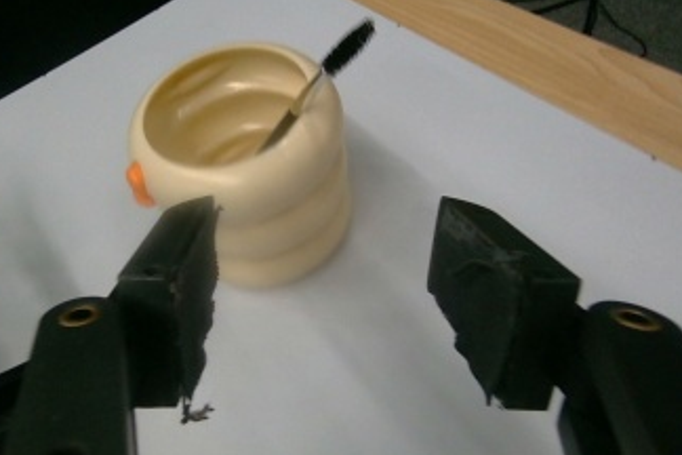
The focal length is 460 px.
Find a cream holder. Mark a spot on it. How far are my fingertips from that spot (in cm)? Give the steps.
Where the fingertips would meet: pixel (315, 239), depth ≈ 11.2 cm
Cream holder: pixel (209, 110), depth ≈ 25.2 cm
Forward = object depth - fingertip depth = 25.2 - 11.2 = 14.0 cm
Right of the fingertips ≈ -4.7 cm
Down from the fingertips ≈ -6.3 cm
Total distance = √(forward² + right² + down²) = √(14.0² + (-4.7)² + (-6.3)²) = 16.1 cm
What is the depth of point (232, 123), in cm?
26.2
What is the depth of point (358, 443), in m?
0.21
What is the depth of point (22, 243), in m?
0.31
